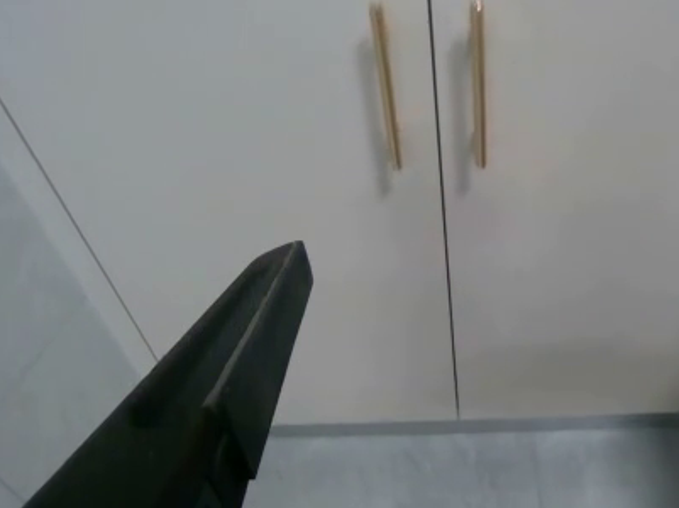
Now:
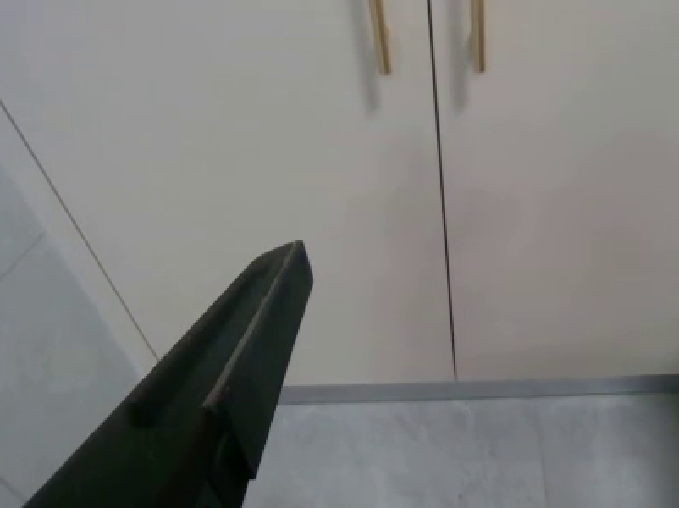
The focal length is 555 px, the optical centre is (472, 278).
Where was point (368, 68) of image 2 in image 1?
[380, 154]
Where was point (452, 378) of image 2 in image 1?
[455, 416]
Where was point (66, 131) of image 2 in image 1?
[105, 208]
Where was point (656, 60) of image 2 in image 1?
[641, 148]
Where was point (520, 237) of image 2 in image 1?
[518, 296]
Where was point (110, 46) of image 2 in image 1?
[148, 139]
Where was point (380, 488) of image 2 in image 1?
out of view
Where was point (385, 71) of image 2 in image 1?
[397, 166]
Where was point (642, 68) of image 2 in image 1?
[629, 155]
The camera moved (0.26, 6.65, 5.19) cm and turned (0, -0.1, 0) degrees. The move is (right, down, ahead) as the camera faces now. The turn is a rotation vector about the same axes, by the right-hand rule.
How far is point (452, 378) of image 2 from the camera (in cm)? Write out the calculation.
Same point in image 1: (455, 416)
Lens distortion: small
With the camera's turn undone = (455, 416) rotated by (0, 0.1, 0) degrees = (456, 416)
Disparity in y = 416 - 378 = 38 px
Pixels from centre = 416 - 278 = 138 px
Depth = (focal length * move down - pixels from centre * move ahead) / disparity = (555 * 6.65 - 138 * 5.19) / 38 = (3690.75 - 716.22) / 38 = 2974.53 / 38 = 78.3 cm
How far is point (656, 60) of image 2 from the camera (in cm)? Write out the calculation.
Same point in image 1: (641, 148)
Lens distortion: small
With the camera's turn undone = (641, 148) rotated by (0, 0.1, 0) degrees = (642, 148)
Disparity in y = 148 - 60 = 88 px
Pixels from centre = 148 - 278 = -130 px
Depth = (focal length * move down - pixels from centre * move ahead) / disparity = (555 * 6.65 - (-130) * 5.19) / 88 = (3690.75 - (-674.7)) / 88 = 4365.45 / 88 = 49.6 cm
